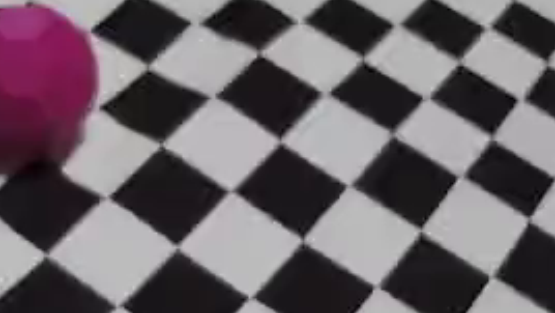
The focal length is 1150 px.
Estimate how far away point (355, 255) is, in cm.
24.7
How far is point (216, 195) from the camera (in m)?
0.257
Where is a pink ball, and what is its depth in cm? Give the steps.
Position in the image: (21, 67)
Edges: (23, 7), (23, 160)
Span in pixels = 160 - 7 = 153 px
True span ≈ 3.5 cm
Distance = focal length × true span / span in pixels = 1150 × 3.5 / 153 = 26.3 cm
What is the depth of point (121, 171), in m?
0.261
